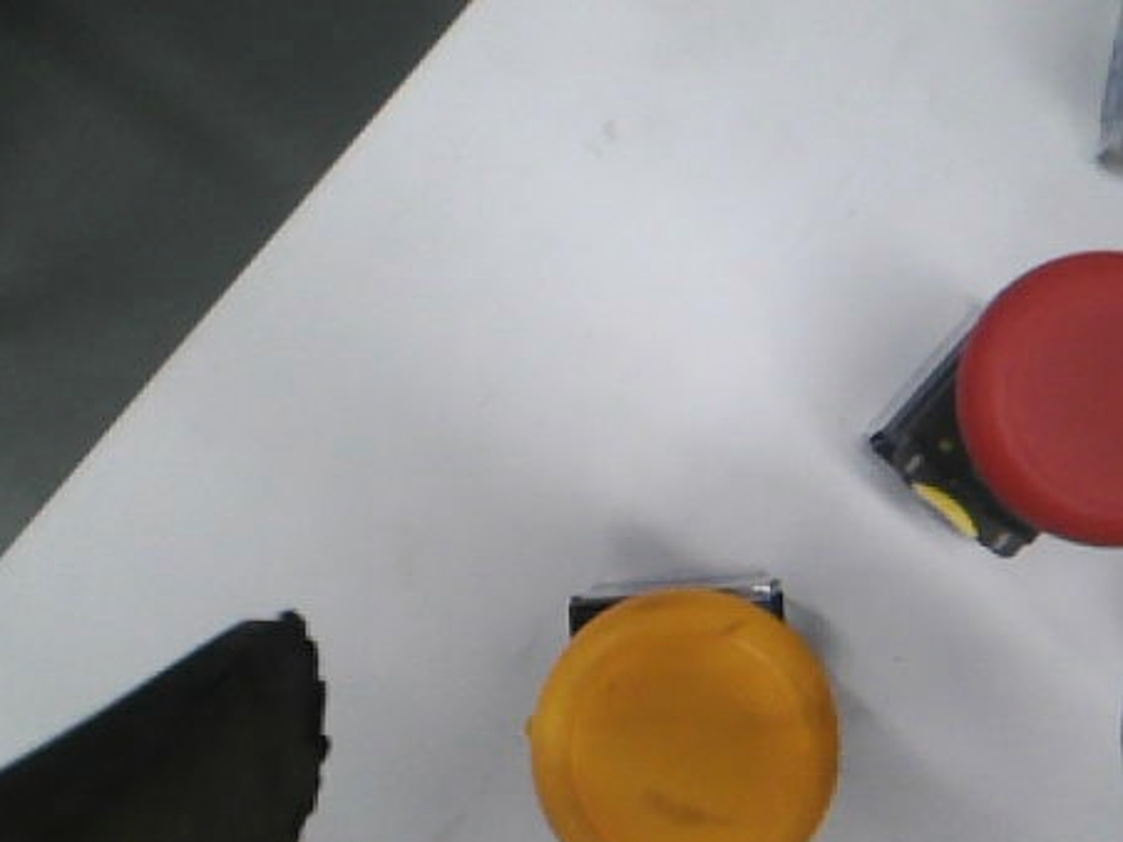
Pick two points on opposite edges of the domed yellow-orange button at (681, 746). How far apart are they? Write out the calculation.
Actual size ≈ 3.8 cm
Endpoints: (532, 746), (838, 746)
Apparent size = 838 - 532 = 306 px
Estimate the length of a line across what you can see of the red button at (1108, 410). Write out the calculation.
Actual size ≈ 3.7 cm
Endpoints: (1108, 254), (1108, 545)
Apparent size = 545 - 254 = 291 px
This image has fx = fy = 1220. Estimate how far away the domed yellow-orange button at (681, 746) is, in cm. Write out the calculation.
Distance from the camera = focal length · actual size / apparent size = 1220 · 3.8 / 306 = 15.2 cm
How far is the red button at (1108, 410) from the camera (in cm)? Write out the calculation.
Distance from the camera = focal length · actual size / apparent size = 1220 · 3.7 / 291 = 15.5 cm
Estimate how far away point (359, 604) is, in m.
0.221
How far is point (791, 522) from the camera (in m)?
0.226
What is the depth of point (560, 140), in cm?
22.8
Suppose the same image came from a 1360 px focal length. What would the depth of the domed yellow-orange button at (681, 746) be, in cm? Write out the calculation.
Distance from the camera = focal length · actual size / apparent size = 1360 · 3.8 / 306 = 16.9 cm
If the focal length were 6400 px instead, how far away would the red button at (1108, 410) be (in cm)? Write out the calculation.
Distance from the camera = focal length · actual size / apparent size = 6400 · 3.7 / 291 = 81.4 cm
